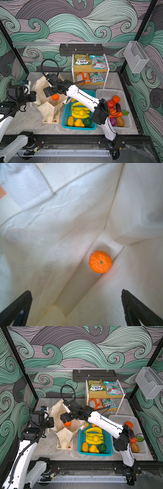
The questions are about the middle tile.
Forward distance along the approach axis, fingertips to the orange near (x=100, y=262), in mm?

157

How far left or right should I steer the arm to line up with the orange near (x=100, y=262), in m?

right by 0.08

